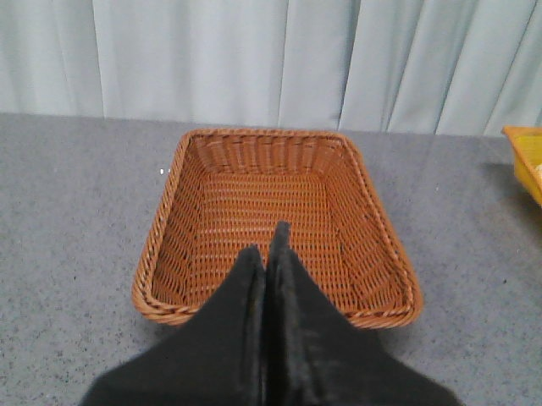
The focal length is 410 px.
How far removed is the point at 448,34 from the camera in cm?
70.8

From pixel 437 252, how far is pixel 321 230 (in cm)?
14.3

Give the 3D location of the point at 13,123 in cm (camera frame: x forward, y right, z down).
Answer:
(72.3, -44.6, -10.6)

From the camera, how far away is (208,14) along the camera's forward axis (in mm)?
668

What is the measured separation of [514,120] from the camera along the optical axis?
0.797m

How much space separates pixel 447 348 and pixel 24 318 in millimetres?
397

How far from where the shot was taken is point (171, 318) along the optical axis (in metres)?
0.319

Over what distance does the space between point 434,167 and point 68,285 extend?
1.830 feet

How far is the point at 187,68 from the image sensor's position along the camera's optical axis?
71.6 centimetres

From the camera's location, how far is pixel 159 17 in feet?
2.191

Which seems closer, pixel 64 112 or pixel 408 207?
pixel 408 207

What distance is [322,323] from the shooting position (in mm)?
78

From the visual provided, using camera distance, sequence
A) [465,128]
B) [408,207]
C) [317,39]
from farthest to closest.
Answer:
[465,128] > [317,39] > [408,207]

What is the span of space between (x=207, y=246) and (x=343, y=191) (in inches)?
7.45

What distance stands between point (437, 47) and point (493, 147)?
0.212 metres

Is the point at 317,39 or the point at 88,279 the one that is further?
the point at 317,39

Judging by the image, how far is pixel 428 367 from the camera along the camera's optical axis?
37.5 cm

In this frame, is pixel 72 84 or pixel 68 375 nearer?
pixel 68 375

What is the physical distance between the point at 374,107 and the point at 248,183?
31.6 cm

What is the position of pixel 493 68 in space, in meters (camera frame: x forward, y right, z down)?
(0.731, 0.387, -0.201)

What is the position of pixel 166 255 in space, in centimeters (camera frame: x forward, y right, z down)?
(40.3, -10.2, 6.9)

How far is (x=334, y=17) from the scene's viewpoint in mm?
675

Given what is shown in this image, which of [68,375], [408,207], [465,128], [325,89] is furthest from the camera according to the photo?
[465,128]
